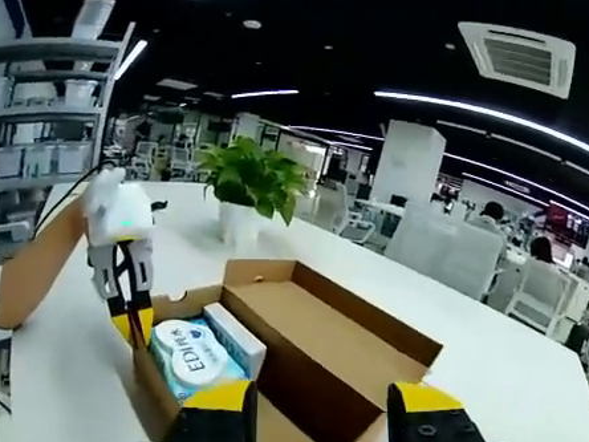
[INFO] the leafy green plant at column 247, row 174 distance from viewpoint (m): 0.752
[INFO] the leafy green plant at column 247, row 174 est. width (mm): 174
